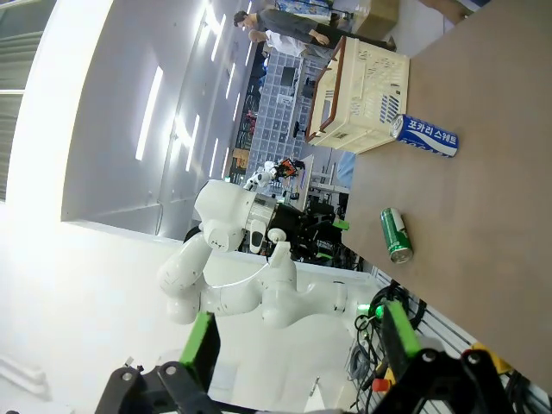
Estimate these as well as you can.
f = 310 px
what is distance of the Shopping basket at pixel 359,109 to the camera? 0.74 m
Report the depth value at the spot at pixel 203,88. 4.50 m
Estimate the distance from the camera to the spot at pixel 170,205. 4.32 m
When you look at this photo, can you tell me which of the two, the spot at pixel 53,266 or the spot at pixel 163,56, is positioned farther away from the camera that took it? the spot at pixel 163,56
